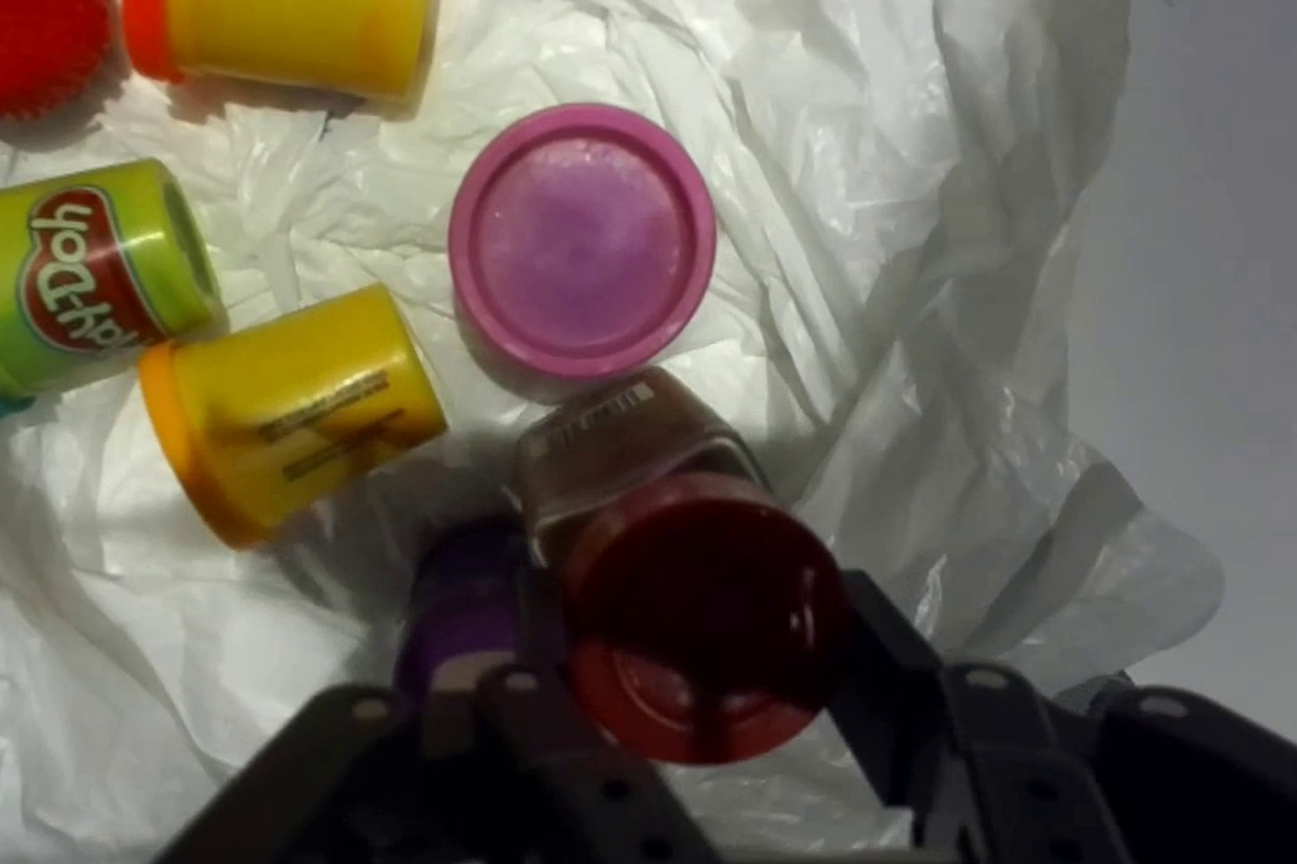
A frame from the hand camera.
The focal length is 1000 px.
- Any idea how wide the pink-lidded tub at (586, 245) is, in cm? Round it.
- 5 centimetres.
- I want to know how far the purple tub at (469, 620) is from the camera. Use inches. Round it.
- 8 inches.
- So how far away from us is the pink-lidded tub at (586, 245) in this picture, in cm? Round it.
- 19 centimetres.
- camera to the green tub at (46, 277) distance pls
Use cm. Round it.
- 20 centimetres.
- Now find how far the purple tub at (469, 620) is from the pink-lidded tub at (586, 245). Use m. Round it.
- 0.08 metres.
